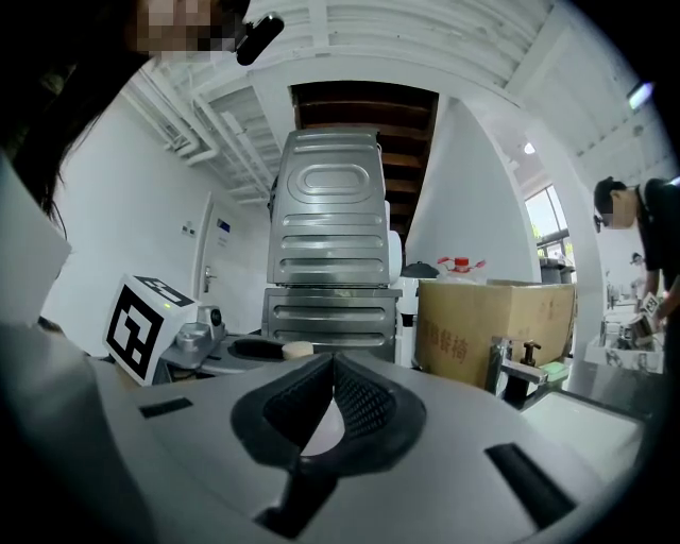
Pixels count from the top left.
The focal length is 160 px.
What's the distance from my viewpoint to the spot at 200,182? 4.7 feet, roughly.
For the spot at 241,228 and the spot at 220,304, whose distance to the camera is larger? The spot at 241,228 is the more distant one.
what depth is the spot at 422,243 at It's roughly 5.7 feet from the lens.
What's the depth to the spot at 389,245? 1.9 feet or so.
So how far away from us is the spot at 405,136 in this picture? 3.7 feet.
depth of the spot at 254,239 That's 9.0 feet.
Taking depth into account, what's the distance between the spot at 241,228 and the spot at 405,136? Looks like 8.4 feet.
